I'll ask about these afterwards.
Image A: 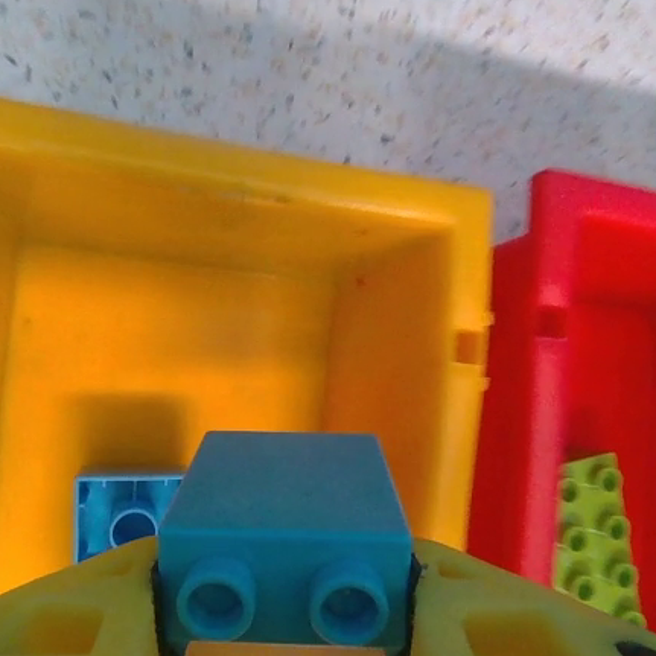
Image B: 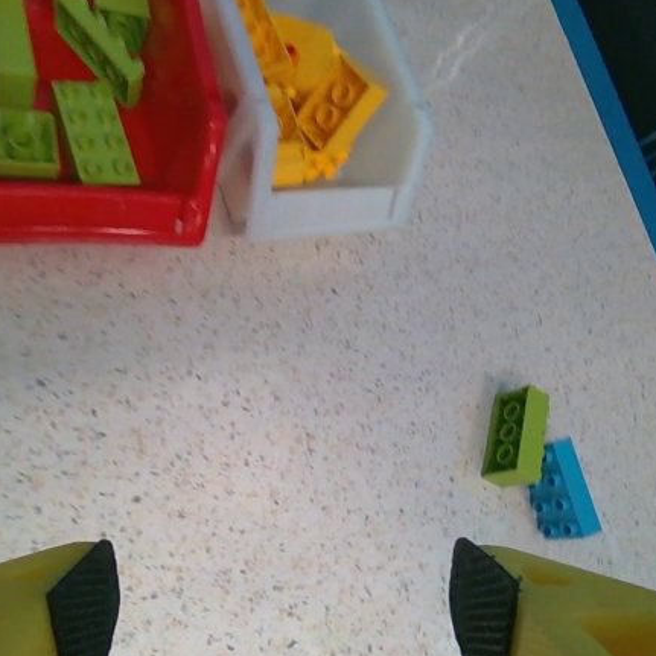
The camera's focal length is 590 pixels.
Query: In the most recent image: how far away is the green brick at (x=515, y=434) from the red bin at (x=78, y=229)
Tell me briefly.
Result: 29.2 centimeters or so.
